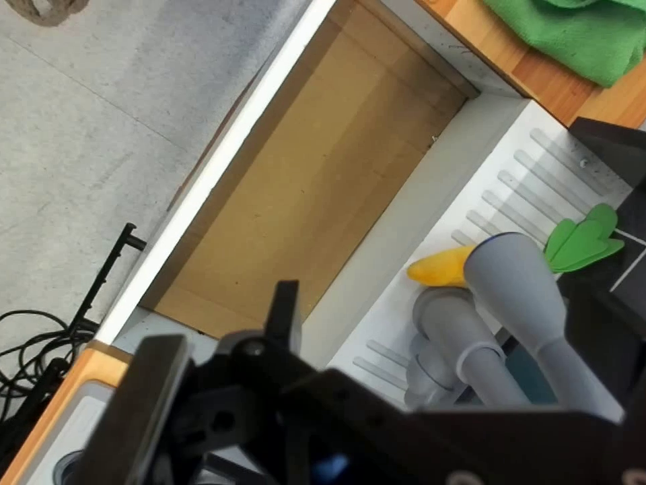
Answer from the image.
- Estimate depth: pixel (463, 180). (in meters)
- around 0.364 m
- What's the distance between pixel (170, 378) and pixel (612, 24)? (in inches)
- around 12.9 in
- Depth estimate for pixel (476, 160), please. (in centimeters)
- around 36.4 cm
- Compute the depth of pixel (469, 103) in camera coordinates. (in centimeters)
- around 43.3 cm
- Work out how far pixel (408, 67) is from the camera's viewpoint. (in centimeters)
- around 41.4 cm
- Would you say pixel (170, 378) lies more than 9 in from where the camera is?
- no
